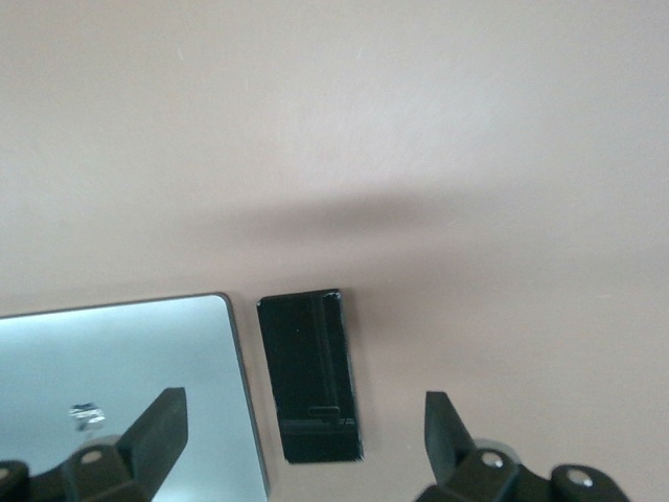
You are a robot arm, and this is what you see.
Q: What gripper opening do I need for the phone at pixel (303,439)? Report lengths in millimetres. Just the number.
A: 69
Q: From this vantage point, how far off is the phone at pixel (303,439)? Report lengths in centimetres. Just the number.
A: 35.1
